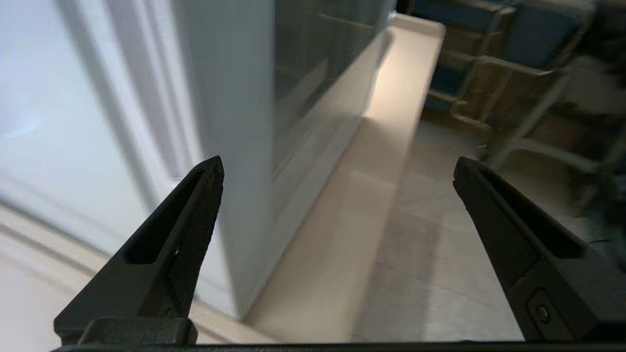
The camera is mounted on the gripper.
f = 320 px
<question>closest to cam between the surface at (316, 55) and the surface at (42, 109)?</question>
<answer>the surface at (42, 109)</answer>
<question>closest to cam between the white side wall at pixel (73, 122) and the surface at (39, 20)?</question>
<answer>the surface at (39, 20)</answer>
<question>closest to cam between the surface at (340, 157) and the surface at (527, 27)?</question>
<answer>the surface at (340, 157)</answer>
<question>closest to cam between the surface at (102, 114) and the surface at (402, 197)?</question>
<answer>the surface at (102, 114)</answer>
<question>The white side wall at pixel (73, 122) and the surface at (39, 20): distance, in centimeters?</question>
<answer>5.1 cm</answer>
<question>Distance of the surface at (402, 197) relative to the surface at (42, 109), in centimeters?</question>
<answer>161.1 cm</answer>
